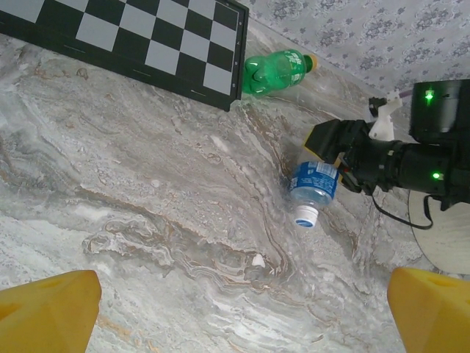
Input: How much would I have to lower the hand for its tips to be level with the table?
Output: 279 mm.
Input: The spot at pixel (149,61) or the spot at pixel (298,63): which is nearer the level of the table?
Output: The spot at pixel (149,61).
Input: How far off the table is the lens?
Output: 367 mm.
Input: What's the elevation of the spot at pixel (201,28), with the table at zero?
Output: 41 mm.
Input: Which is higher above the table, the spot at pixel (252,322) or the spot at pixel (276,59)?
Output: The spot at pixel (276,59).
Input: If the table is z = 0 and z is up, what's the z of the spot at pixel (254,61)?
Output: 53 mm.
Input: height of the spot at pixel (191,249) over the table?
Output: 0 mm.
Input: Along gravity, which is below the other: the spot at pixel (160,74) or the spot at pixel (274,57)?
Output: The spot at pixel (160,74).
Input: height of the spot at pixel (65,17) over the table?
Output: 41 mm.
